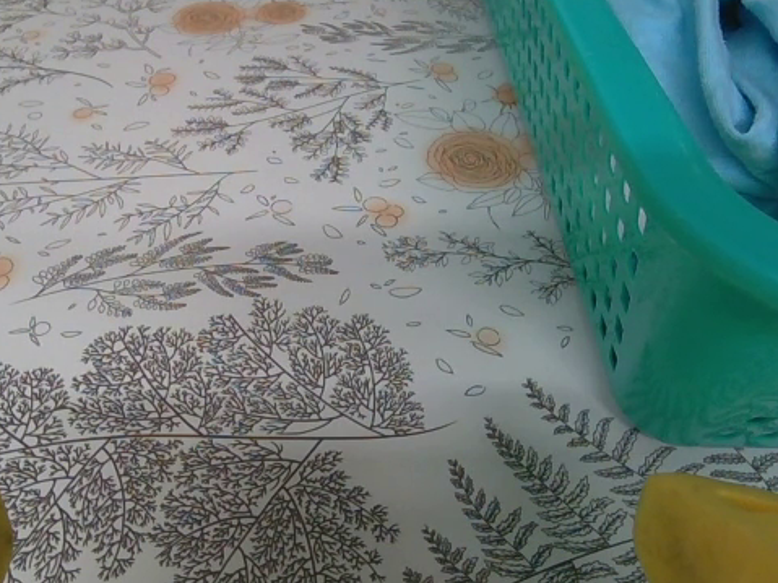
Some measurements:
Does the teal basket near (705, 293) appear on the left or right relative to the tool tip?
For the teal basket near (705, 293), it's right.
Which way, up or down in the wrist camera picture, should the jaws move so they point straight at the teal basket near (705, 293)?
Camera frame says up.
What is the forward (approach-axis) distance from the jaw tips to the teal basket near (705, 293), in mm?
30 millimetres in the pointing direction.
